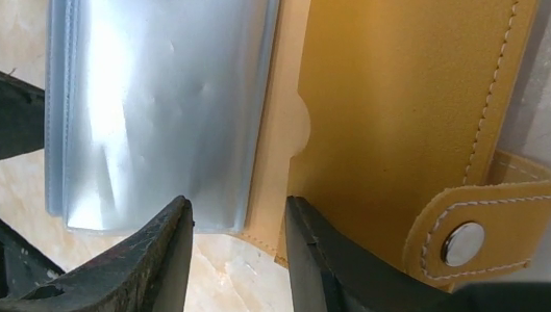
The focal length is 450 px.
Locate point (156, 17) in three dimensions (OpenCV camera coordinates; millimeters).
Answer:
(-37, -43, 137)

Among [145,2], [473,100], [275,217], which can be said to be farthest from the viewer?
[275,217]

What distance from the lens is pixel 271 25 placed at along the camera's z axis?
0.143 meters

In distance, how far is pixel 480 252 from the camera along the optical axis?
0.099 metres

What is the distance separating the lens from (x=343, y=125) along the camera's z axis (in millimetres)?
133

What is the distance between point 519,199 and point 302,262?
50mm

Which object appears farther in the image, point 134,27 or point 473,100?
point 134,27

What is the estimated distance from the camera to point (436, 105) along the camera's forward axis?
0.114 meters

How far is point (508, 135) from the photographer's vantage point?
0.367 ft

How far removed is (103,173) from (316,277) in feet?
0.304

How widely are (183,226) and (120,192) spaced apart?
0.042 metres

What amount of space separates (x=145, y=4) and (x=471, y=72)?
94 mm

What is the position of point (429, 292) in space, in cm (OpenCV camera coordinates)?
(2.5, 2.2, 7.5)

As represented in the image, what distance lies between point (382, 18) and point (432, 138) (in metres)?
0.034

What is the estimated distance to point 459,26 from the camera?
107 mm

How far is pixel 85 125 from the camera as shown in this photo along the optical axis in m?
0.145

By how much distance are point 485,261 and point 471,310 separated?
0.071m

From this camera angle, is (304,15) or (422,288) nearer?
(422,288)

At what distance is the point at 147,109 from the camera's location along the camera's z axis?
0.145 m

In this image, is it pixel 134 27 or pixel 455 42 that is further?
pixel 134 27

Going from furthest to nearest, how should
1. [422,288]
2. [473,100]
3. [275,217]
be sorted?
[275,217] → [473,100] → [422,288]

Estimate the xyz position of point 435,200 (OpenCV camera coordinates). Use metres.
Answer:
(0.032, 0.009, 0.091)

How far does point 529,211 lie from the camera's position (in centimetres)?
10.1
